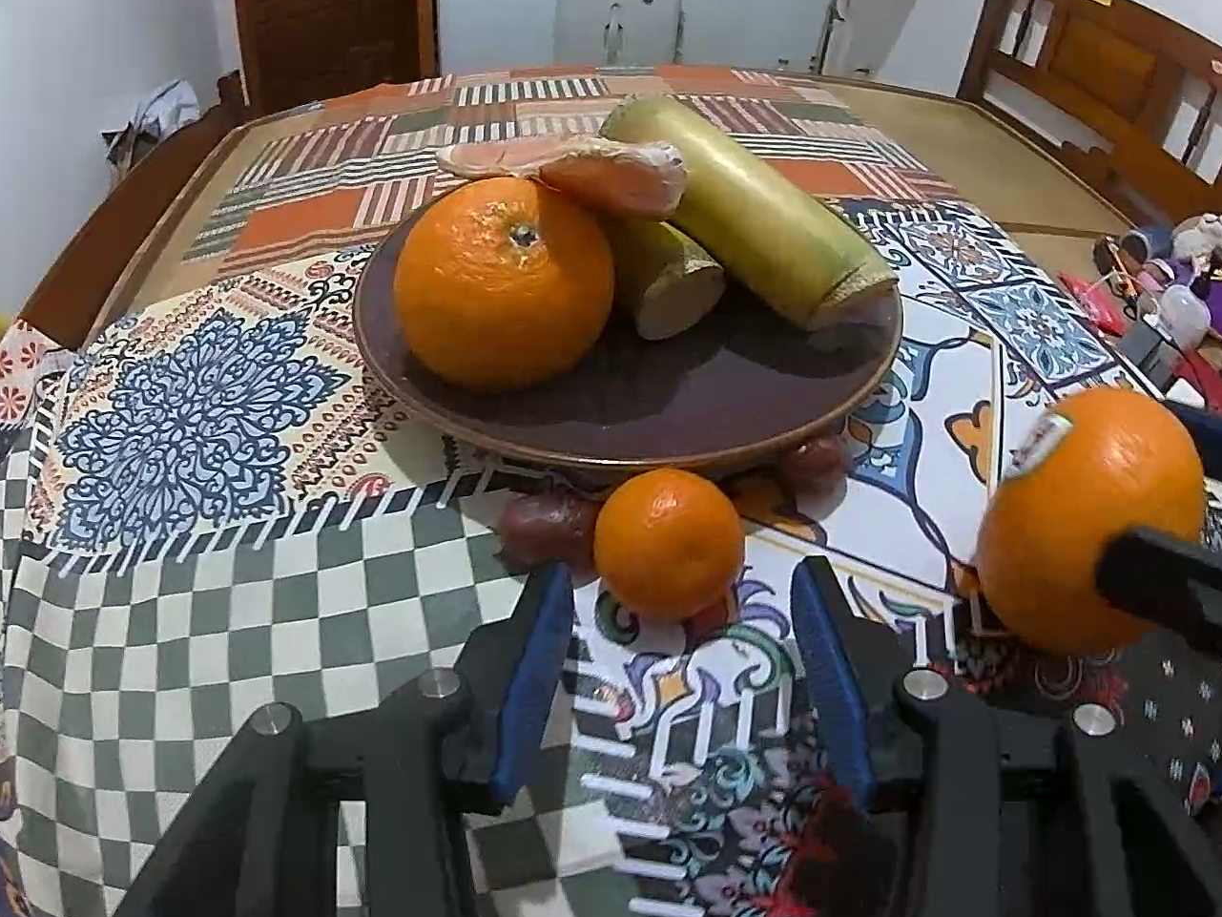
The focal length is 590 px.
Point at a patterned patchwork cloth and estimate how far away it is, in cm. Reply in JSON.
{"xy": [215, 521], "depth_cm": 13.7}
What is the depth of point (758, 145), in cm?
83.6
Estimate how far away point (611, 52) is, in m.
1.457
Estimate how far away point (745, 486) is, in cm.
16.7
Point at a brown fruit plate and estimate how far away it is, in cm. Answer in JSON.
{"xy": [729, 391], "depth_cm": 17.8}
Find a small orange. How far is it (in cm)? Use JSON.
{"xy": [665, 533], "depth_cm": 12.0}
